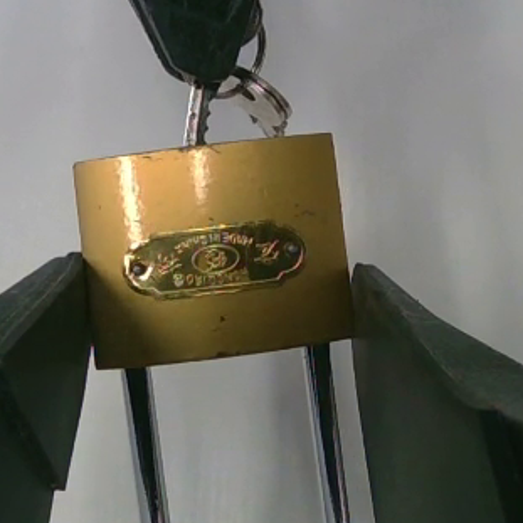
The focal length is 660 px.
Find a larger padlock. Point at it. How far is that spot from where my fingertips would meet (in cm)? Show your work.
Where the fingertips would meet: pixel (222, 273), depth ~ 15.0 cm
Larger padlock: pixel (214, 253), depth ~ 13.6 cm
Forward = object depth - fingertip depth = 13.6 - 15.0 = -1.4 cm
Right of the fingertips ~ -0.1 cm
Down from the fingertips ~ -0.6 cm
Straight-line distance = sqrt(forward**2 + right**2 + down**2) = sqrt((-1.4)**2 + (-0.1)**2 + (-0.6)**2) = 1.5 cm
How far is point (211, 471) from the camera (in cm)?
23.8
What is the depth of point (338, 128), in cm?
28.7
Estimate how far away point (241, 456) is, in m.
0.237
